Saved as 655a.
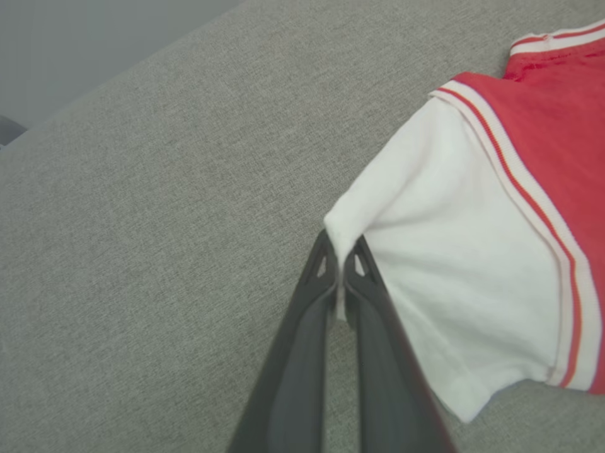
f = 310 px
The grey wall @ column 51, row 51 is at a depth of 40.1 centimetres.
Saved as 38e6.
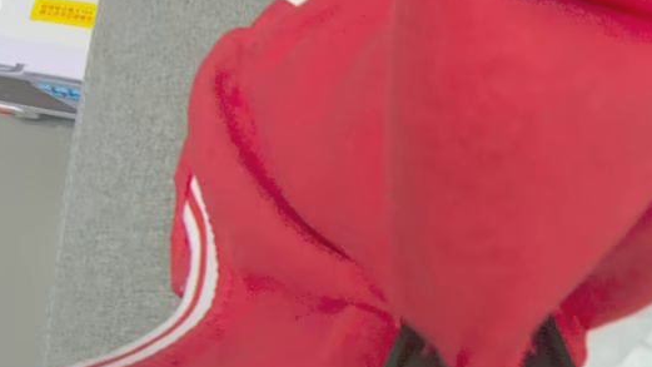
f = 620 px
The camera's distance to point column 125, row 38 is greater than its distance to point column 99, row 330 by 3.8 centimetres.
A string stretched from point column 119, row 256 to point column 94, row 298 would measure 1.8 centimetres.
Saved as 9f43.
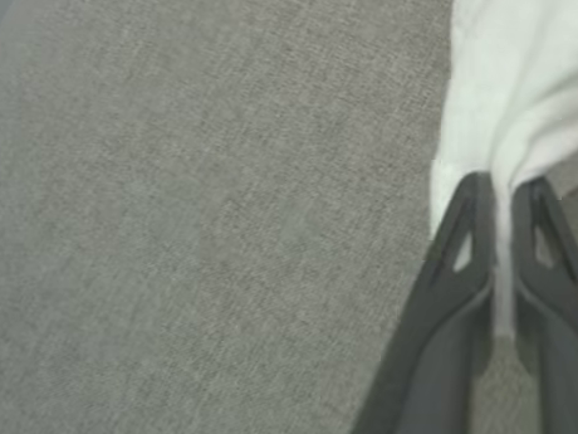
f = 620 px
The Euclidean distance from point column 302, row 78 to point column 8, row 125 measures 12.2 centimetres.
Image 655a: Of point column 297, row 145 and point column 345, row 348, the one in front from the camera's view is point column 345, row 348.
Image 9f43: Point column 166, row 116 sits 21.5 centimetres from the camera.
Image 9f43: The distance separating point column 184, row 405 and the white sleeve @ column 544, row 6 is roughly 15.0 centimetres.
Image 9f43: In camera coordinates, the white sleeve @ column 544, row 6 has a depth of 10.3 centimetres.
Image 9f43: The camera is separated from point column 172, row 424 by 19.7 centimetres.
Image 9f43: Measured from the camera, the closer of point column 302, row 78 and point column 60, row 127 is point column 302, row 78.
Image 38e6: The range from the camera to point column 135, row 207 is 23.5 centimetres.
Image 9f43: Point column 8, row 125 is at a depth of 25.7 centimetres.
